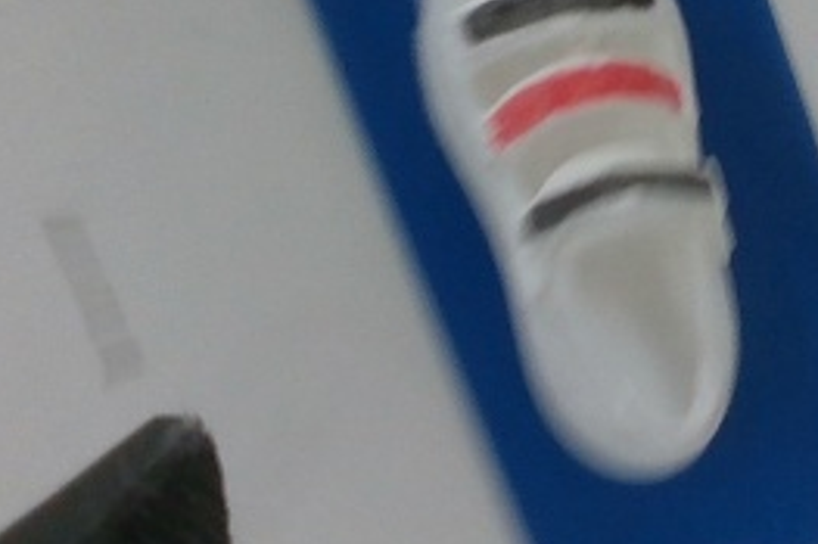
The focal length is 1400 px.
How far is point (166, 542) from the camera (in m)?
0.10
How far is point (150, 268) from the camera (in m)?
0.30
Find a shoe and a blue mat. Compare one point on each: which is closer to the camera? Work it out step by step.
Shoe: at (595, 160), depth ≈ 27.5 cm
Blue mat: at (776, 402), depth ≈ 31.9 cm
Compare the depths: 27.5 < 31.9
Closer: shoe
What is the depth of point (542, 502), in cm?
31.1
